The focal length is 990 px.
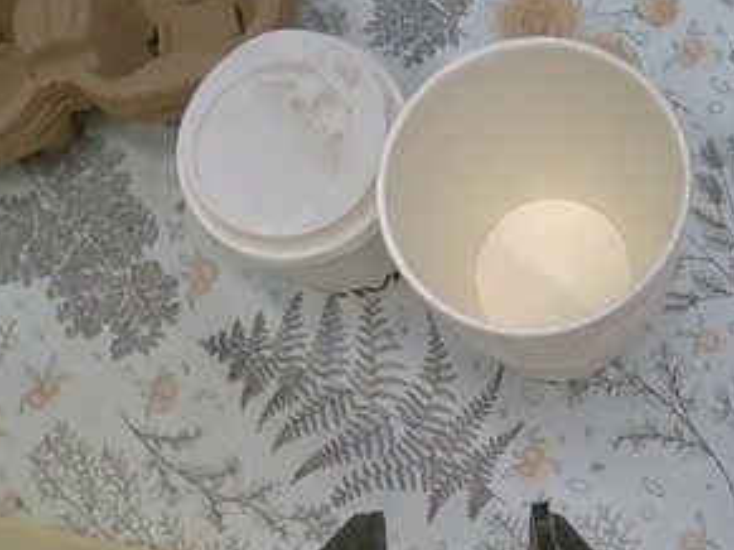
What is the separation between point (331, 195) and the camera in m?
0.36

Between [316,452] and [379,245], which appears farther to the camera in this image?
[316,452]

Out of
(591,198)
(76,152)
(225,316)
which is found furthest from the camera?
(76,152)

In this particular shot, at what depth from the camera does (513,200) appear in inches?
14.92

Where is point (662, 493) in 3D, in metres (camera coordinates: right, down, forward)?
(0.129, 0.095, 0.416)

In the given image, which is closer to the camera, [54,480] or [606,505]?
[606,505]

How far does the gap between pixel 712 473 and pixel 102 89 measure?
314 mm

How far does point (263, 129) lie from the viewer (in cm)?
37.5

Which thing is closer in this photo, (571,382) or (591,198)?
(591,198)

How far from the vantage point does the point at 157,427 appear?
18.82 inches

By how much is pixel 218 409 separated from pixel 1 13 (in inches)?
8.66

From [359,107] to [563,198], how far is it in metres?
0.09

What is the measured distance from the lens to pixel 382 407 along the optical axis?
1.495ft

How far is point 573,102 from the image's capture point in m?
0.31

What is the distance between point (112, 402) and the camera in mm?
487

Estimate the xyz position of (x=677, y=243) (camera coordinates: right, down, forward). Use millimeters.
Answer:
(85, -9, 268)

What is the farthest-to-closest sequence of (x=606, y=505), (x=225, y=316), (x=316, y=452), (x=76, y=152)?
(x=76, y=152) → (x=225, y=316) → (x=316, y=452) → (x=606, y=505)

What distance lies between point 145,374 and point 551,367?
22.1cm

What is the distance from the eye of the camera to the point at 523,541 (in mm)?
424

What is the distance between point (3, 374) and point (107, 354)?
5.5cm

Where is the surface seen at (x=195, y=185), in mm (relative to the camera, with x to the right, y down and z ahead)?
(-61, -31, 374)

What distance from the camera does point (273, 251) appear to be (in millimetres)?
368

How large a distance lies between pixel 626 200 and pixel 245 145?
0.14m
